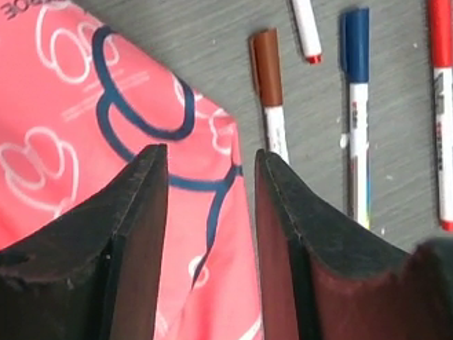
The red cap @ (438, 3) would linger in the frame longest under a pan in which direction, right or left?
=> Right
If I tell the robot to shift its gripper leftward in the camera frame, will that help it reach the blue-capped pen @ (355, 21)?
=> No
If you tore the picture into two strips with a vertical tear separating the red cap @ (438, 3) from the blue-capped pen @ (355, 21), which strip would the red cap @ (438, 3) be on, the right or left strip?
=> Right
